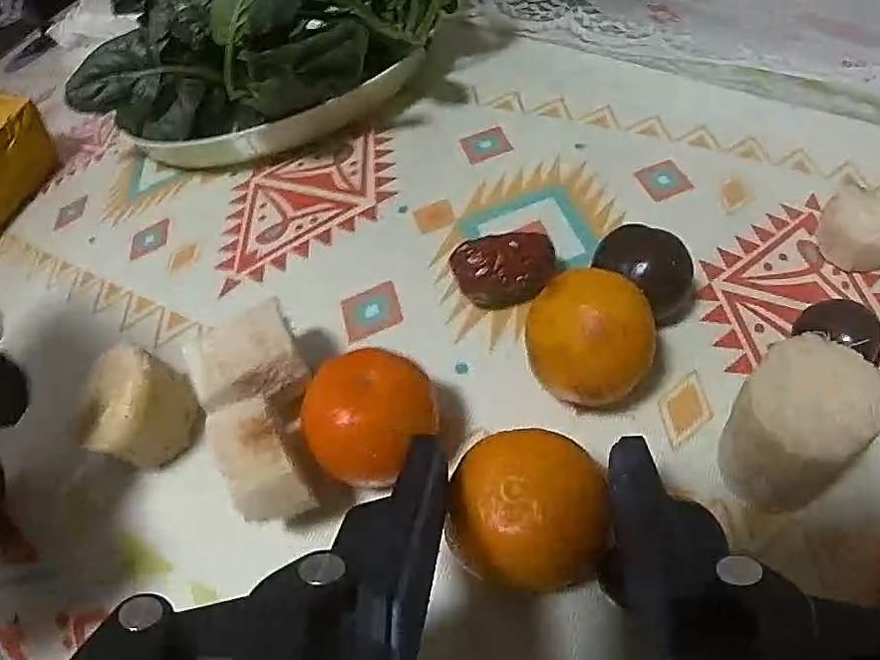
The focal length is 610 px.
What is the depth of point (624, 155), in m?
0.23
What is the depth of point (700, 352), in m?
0.17
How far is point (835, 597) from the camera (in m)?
0.12
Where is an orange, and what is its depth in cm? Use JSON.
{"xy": [368, 401], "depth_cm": 13.2}
